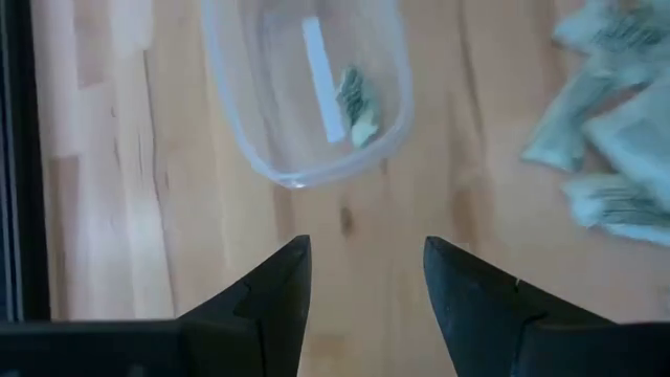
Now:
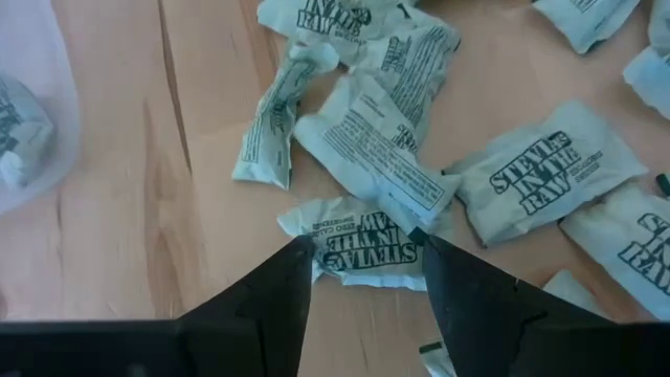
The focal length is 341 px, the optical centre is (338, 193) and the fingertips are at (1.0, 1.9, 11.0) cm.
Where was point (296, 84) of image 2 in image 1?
[596, 95]
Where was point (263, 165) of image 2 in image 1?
[551, 152]
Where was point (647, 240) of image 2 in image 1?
out of view
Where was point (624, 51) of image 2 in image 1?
out of view
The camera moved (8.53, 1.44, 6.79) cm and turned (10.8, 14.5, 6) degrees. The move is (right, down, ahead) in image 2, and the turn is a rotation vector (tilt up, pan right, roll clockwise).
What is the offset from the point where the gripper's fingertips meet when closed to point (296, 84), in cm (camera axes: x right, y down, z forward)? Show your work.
In image 1: (596, 95)
Lens distortion: small
Without the rotation = (596, 95) rotated by (-10.8, -14.5, -6) degrees = (467, 152)
Disparity in x = 467 − 296 = 171 px
Pixels from centre = 467 − 338 = 129 px
Depth = (focal length × move right − pixels from centre × move ahead) ÷ disparity = (341 × 8.53 − 129 × 6.79) ÷ 171 = (2908.73 − 875.91) ÷ 171 = 2032.82 ÷ 171 = 11.9 cm
Right of the camera = (x − centre x) × depth ÷ focal length = (296 − 338) × 11.9 ÷ 341 = -1.5 cm
Down from the camera = (y − centre y) × depth ÷ focal length = (84 − 193) × 11.9 ÷ 341 = -3.8 cm
From the fingertips = (right, down, depth) − fingertips = (-1.5, -3.8, 11.9) − (1.0, 1.9, 11.0) = (-2.5, -5.7, 0.9) cm
Between the fingers? no
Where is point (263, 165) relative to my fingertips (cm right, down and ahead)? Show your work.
In image 1: (551, 152)
Lens distortion: small
Without the rotation = (551, 152) rotated by (-10.8, -14.5, -6) degrees = (443, 202)
Disparity in x = 443 − 263 = 180 px
Pixels from centre = 443 − 338 = 105 px
Depth = (focal length × move right − pixels from centre × move ahead) ÷ disparity = (341 × 8.53 − 105 × 6.79) ÷ 180 = (2908.73 − 712.95) ÷ 180 = 2195.78 ÷ 180 = 12.2 cm
Right of the camera = (x − centre x) × depth ÷ focal length = (263 − 338) × 12.2 ÷ 341 = -2.7 cm
Down from the camera = (y − centre y) × depth ÷ focal length = (165 − 193) × 12.2 ÷ 341 = -1.0 cm
From the fingertips = (right, down, depth) − fingertips = (-2.7, -1.0, 12.2) − (1.0, 1.9, 11.0) = (-3.7, -2.9, 1.2) cm
Between the fingers? no
